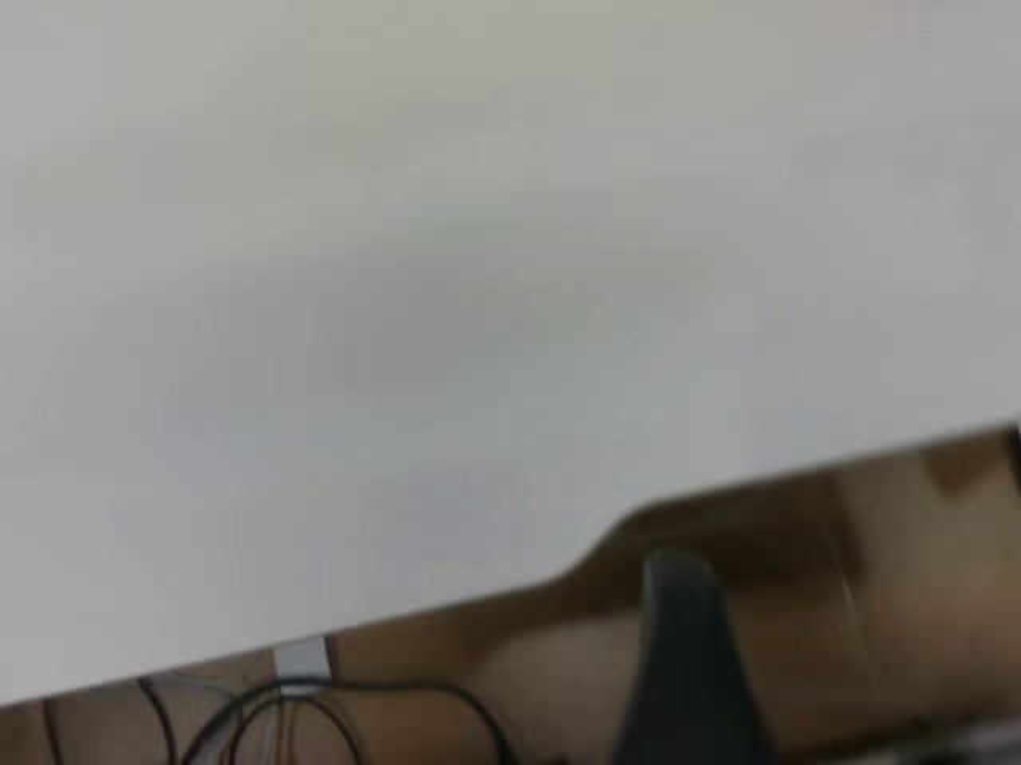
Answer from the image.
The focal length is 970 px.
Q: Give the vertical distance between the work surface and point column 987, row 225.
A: Its height is 0 millimeters.
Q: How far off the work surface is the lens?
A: The camera is at 457 millimeters.
